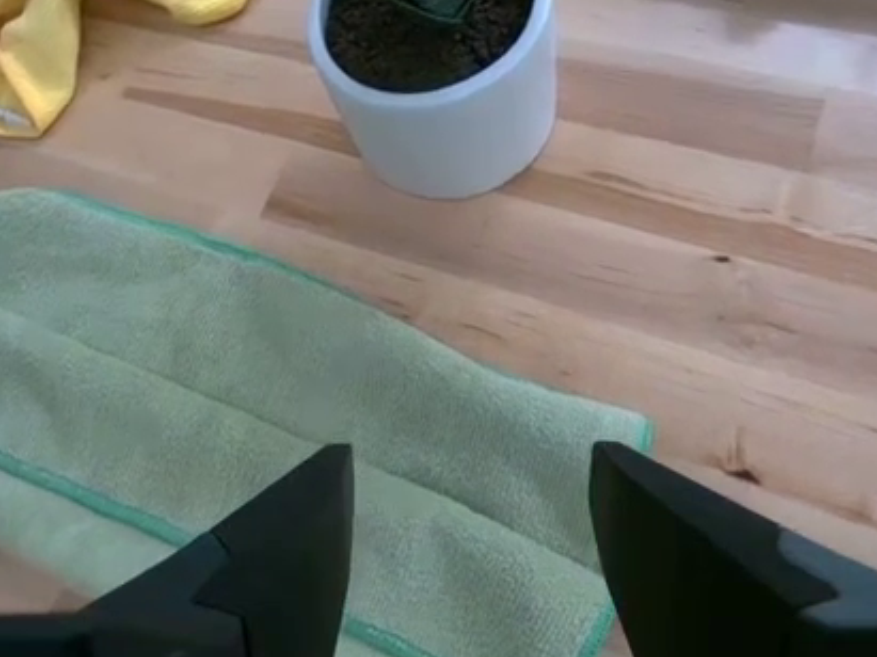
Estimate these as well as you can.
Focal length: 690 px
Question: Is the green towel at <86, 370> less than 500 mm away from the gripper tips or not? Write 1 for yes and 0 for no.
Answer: 1

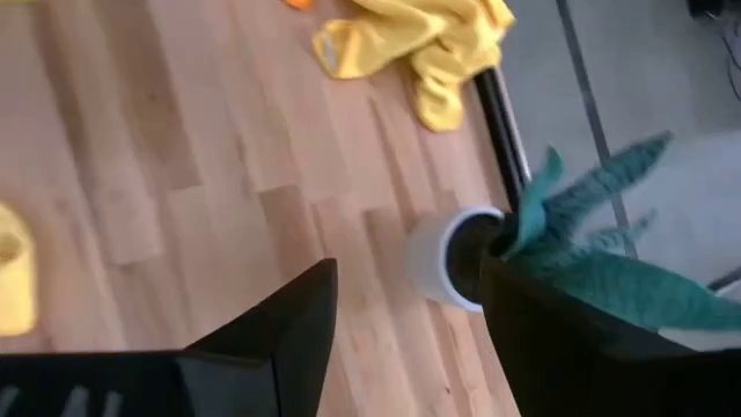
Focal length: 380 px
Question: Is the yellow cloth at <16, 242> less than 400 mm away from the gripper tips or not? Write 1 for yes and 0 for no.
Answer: 1

